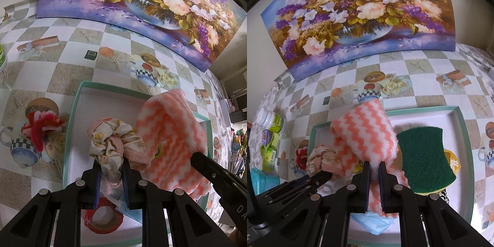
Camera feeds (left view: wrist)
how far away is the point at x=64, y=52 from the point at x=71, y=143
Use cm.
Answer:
16.5cm
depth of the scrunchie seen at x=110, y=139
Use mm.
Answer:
111mm
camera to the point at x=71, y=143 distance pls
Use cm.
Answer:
14.2cm
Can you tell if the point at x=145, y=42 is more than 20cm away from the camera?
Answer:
yes
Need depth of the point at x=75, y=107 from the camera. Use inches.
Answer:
5.4in
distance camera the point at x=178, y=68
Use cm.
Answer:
28.4cm
